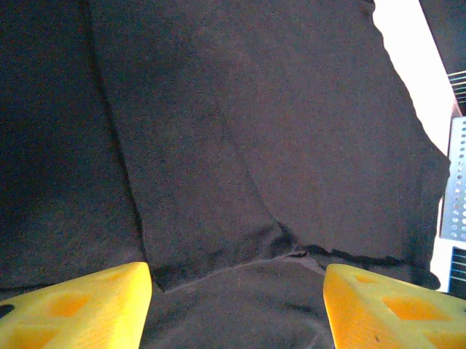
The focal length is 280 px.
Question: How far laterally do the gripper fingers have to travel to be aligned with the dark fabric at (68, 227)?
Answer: left: 7.8 centimetres

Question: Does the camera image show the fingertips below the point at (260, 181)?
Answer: yes

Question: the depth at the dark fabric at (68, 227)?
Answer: 13.0 centimetres

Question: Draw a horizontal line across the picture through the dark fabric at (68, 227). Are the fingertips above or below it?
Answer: below

